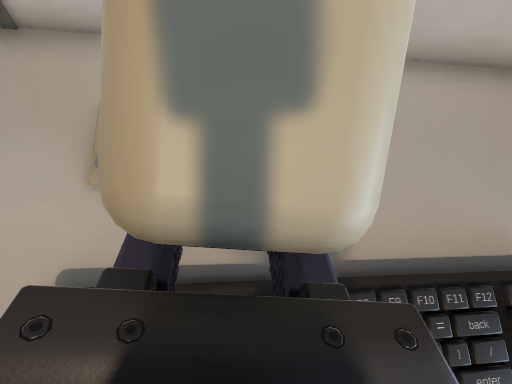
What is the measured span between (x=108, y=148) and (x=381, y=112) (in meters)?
0.046

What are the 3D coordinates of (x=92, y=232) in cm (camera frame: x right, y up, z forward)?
(-12.4, -3.1, 23.5)

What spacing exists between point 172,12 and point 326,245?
0.046 m

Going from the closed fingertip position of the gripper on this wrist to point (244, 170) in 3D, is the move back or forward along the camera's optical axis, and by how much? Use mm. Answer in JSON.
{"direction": "back", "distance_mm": 115}

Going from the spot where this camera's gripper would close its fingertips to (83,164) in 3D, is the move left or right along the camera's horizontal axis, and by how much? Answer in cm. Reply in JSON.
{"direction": "left", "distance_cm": 12.6}

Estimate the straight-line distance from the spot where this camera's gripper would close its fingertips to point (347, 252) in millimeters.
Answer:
153

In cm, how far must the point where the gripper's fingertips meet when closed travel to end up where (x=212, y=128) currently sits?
11.8

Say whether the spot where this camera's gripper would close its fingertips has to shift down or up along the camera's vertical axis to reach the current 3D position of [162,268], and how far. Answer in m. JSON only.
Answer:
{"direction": "down", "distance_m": 0.045}

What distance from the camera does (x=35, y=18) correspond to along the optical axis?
0.276 metres

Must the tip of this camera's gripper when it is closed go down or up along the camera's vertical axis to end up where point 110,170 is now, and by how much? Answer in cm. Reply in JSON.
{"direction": "down", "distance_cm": 2.2}

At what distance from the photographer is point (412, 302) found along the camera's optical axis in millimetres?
232

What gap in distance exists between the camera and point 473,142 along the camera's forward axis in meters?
0.324

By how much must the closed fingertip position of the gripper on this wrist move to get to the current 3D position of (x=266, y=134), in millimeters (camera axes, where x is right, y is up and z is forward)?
(16, -16, -115)

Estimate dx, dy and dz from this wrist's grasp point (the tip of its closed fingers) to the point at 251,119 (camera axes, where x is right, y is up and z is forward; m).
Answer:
(0.013, -0.014, -0.116)

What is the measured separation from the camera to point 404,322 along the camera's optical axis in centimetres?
6.4

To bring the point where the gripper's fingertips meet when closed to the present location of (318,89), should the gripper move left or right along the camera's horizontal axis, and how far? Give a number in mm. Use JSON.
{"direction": "right", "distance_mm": 24}

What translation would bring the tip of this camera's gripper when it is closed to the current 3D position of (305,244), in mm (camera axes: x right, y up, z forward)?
(23, -35, -108)

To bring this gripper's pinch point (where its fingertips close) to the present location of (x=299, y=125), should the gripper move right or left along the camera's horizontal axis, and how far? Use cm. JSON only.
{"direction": "right", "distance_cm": 2.1}

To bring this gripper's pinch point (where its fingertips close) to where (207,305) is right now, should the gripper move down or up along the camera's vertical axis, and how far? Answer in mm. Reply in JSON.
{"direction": "down", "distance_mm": 47}

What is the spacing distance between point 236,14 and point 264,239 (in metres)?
0.037
